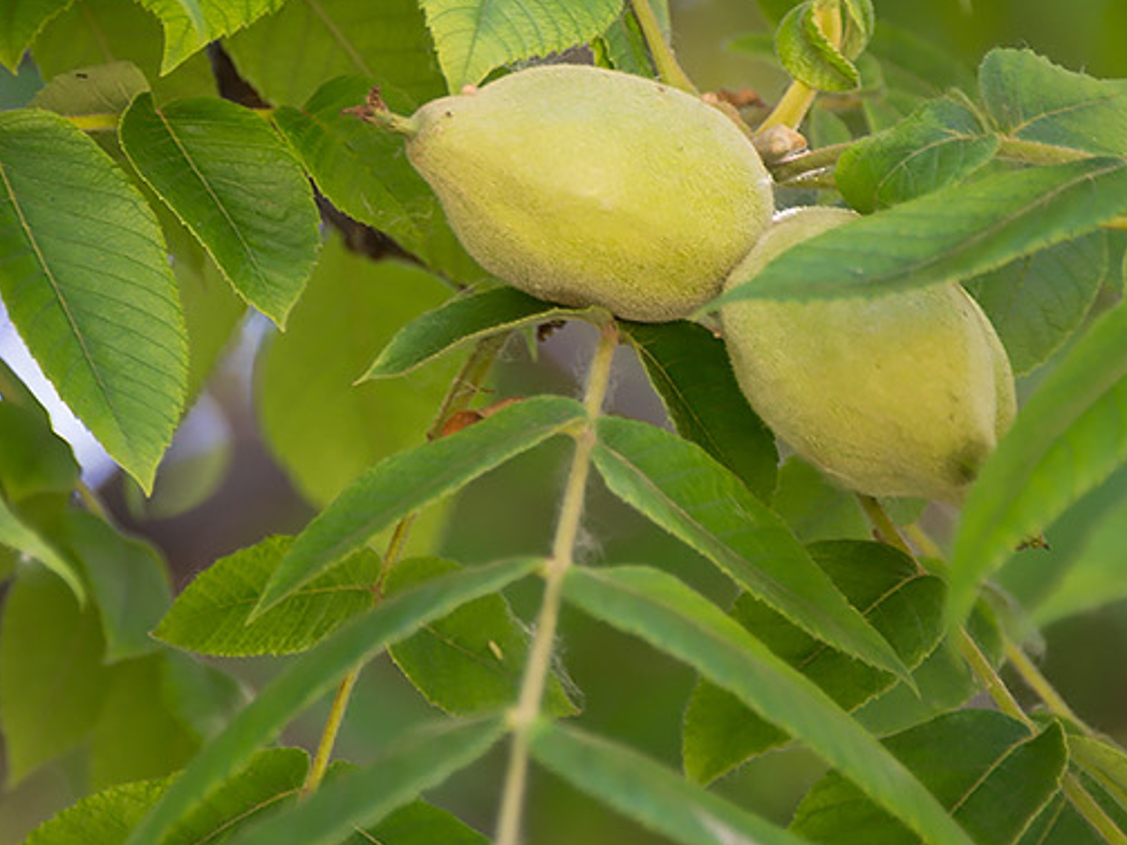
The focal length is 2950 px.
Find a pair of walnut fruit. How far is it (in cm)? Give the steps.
Position in the image: (704, 234)
Edges: (446, 97), (991, 449)
Size in the image = √((991 − 446)² + (449 − 97)²) = 649 px
Physical size ≈ 8.7 cm
Depth = focal length × physical size ÷ size in the image = 2950 × 8.7 ÷ 649 = 39.5 cm
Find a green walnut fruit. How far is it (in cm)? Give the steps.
Position in the image: (594, 187)
Edges: (408, 140), (767, 227)
Size in the image = √((767 − 408)² + (227 − 140)²) = 369 px
Physical size ≈ 4.9 cm
Depth = focal length × physical size ÷ size in the image = 2950 × 4.9 ÷ 369 = 39.2 cm
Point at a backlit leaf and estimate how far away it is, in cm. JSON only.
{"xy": [72, 272], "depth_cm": 39.5}
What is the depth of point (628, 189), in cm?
39.1
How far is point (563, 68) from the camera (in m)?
0.40
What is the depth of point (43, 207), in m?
0.40
